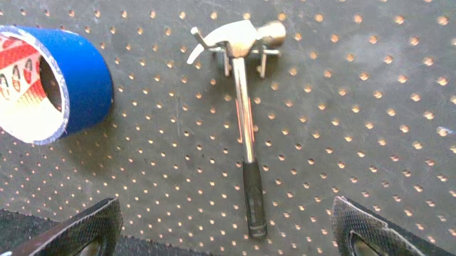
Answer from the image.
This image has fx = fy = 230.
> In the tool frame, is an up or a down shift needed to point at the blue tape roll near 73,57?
You'd move up.
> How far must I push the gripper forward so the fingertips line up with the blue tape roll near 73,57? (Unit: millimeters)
I'd say 119 millimeters.
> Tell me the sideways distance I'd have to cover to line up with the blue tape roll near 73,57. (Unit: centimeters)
That's 12.8 centimeters to the left.
